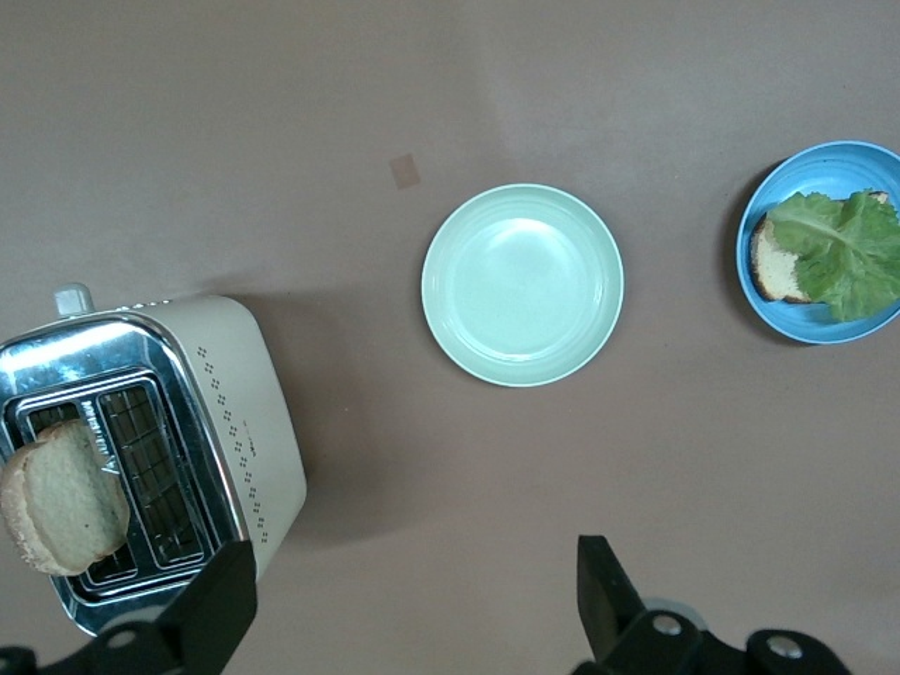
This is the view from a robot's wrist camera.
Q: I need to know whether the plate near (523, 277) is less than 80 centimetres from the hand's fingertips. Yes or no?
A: Yes
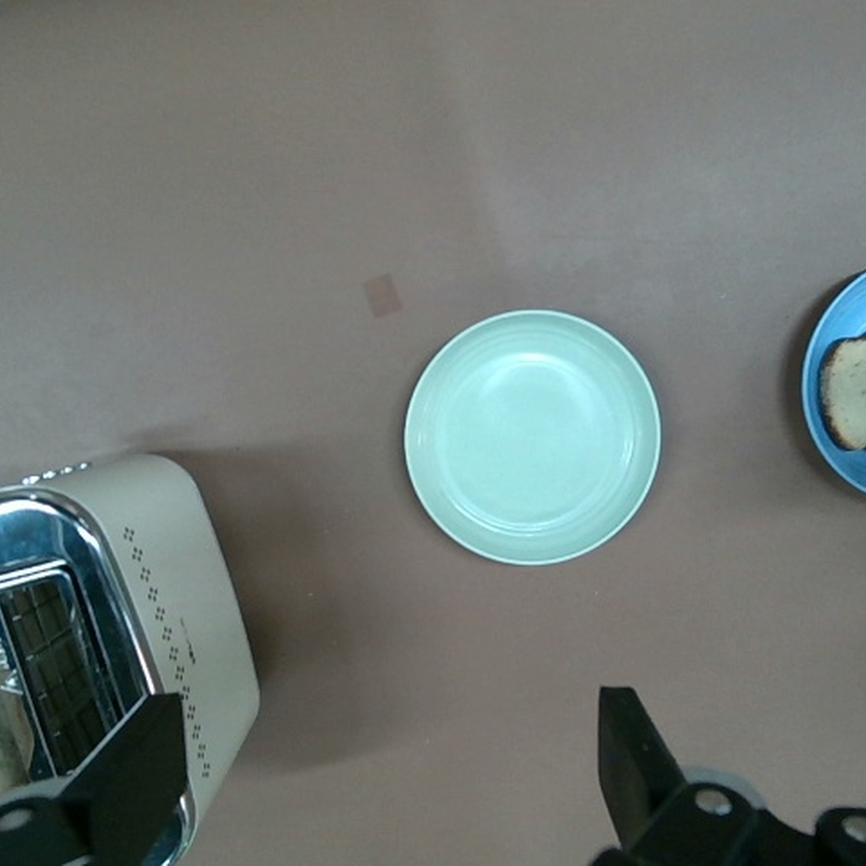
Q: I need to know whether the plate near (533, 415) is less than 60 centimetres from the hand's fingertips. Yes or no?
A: Yes
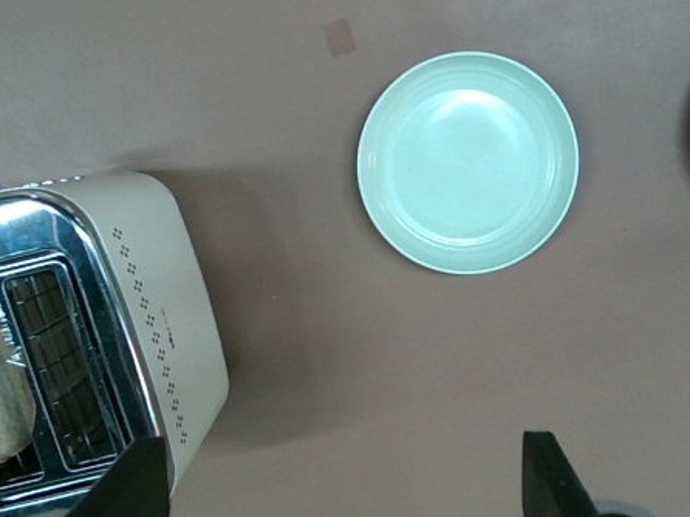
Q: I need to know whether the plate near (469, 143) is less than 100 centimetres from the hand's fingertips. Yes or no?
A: Yes
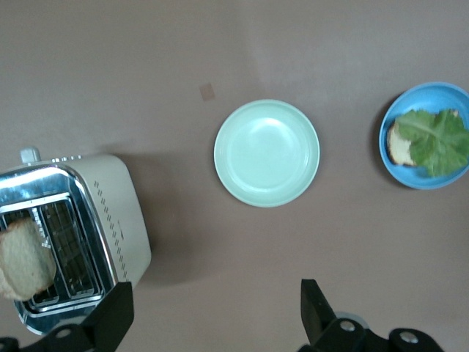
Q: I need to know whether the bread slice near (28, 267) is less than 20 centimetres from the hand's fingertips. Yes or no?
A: No
